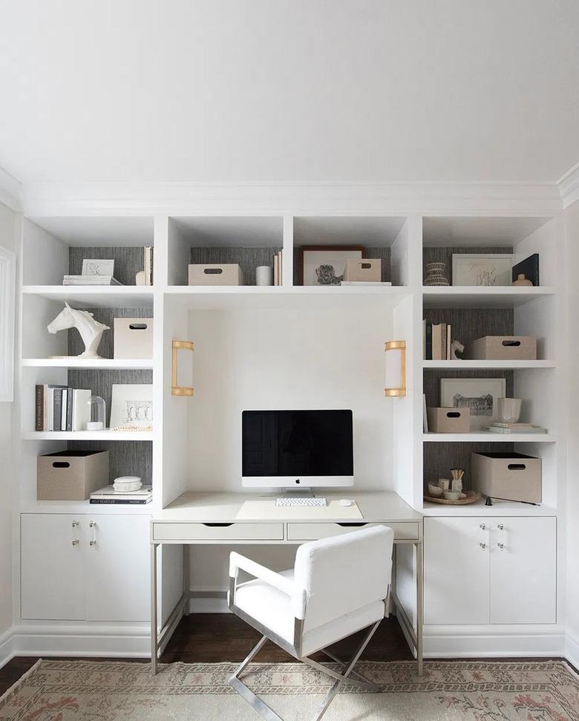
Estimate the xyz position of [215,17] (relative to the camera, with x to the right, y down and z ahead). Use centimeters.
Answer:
(-22, -101, 140)

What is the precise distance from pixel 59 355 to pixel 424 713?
279 centimetres

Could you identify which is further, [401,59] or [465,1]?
[401,59]

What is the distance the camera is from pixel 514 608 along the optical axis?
2611mm

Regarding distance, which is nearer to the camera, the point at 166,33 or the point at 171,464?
the point at 166,33

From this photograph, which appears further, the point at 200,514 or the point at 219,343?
the point at 219,343

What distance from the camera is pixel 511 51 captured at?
1.55m

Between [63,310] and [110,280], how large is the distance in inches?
15.1

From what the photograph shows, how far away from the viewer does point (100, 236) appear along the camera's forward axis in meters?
3.01

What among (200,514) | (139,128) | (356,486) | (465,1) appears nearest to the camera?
(465,1)

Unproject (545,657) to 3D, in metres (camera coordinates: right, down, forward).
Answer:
(1.40, 1.62, 2.60)

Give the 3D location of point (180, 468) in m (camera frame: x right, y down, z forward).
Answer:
(-0.68, 0.68, 3.00)

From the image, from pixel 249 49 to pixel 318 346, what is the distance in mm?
1897

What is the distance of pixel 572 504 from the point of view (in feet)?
8.46

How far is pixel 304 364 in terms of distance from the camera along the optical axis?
317 cm

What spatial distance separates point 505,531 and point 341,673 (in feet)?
3.72

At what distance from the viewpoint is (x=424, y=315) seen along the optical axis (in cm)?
318

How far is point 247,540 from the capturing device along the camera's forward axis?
247cm

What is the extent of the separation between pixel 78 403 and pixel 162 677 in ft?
4.95

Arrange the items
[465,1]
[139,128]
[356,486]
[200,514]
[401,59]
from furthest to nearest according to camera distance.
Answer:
[356,486], [200,514], [139,128], [401,59], [465,1]

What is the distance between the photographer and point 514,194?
262cm

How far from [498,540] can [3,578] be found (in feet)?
8.83

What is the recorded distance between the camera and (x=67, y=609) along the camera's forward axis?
264cm
